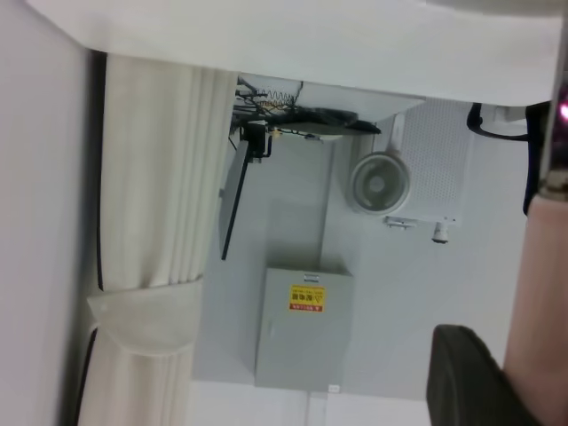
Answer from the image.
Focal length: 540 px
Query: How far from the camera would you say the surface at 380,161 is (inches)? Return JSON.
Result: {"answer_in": 116.7}
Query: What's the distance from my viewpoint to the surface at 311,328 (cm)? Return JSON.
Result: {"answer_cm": 321.0}
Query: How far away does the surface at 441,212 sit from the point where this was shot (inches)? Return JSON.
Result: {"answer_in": 121.9}
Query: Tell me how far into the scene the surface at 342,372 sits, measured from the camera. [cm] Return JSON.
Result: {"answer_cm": 326.2}
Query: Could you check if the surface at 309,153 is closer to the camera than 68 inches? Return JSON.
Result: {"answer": false}
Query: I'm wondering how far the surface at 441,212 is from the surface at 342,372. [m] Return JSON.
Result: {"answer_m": 1.119}
